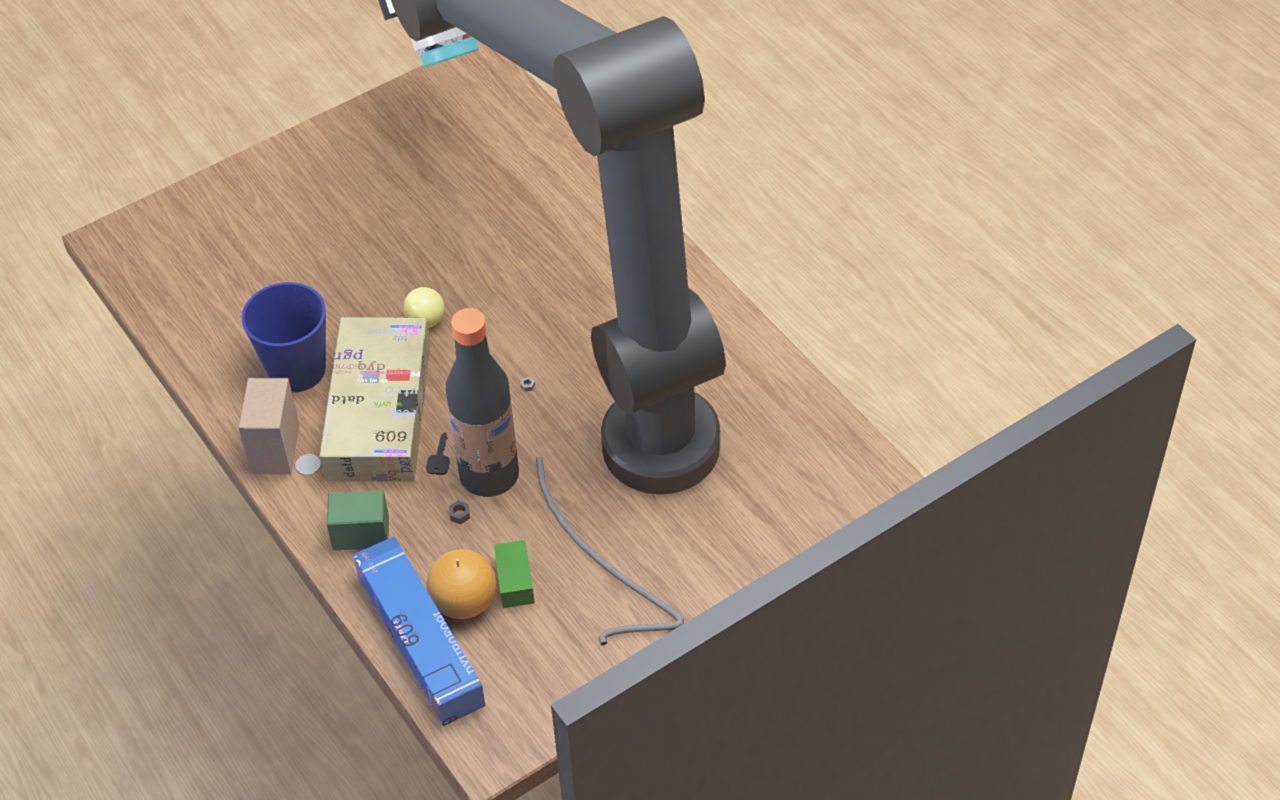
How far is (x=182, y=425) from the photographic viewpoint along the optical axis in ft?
9.851

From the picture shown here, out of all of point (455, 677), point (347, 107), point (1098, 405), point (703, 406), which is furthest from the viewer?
point (347, 107)

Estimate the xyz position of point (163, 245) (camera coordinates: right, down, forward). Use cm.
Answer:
(-51.9, -16.8, 232.8)

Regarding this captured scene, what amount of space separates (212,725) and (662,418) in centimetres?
95.0

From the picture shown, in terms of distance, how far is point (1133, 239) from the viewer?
3.173 metres

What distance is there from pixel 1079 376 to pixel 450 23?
133.8 centimetres

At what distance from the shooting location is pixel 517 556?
6.655 feet

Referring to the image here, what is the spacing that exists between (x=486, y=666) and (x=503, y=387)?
10.24 inches

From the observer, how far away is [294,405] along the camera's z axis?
7.023ft

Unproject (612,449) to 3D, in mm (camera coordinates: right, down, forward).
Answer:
(-27, 48, 2094)

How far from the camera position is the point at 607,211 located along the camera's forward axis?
1874mm

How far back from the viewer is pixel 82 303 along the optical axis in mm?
3151

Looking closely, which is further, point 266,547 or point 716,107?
point 716,107

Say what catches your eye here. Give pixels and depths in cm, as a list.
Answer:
- bottle (480, 411): 199.9 cm

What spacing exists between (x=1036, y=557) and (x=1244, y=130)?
1788mm

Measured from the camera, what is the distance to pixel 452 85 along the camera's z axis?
8.115ft

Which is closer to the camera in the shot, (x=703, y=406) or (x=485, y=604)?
(x=485, y=604)

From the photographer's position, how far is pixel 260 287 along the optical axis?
2286 millimetres
